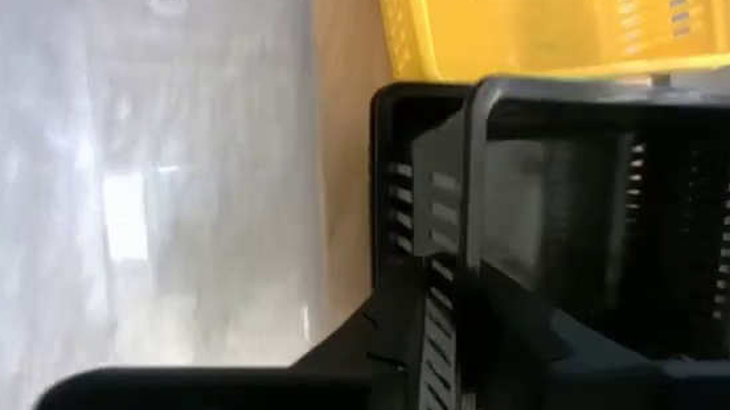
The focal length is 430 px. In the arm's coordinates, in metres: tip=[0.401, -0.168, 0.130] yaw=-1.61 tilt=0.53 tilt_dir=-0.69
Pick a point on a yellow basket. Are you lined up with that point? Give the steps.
Yellow basket: at (476, 23)
Going straight down, the gripper lands at: (367, 259)
Gap right in the image ≈ 0.063 m
Gap up in the image ≈ 0.128 m
Image right, in the arm's axes = (cos(yaw), sin(yaw)) = (cos(-1.61), sin(-1.61)) = (-0.039, -0.999)
Image up, in the arm's axes = (-sin(yaw), cos(yaw)) = (0.999, -0.039)
Move = gap right * image right + gap up * image up = 0.063 * (-0.039, -0.999) + 0.128 * (0.999, -0.039) = (0.125, -0.068) m
Goal = tip + move = (0.401, -0.168) + (0.125, -0.068) = (0.526, -0.236) m
Distance to move = sqrt(0.125^2 + (-0.068)^2) = 0.142 m
Lined up (within 0.02 m)? 0.142 >= 0.02, so no
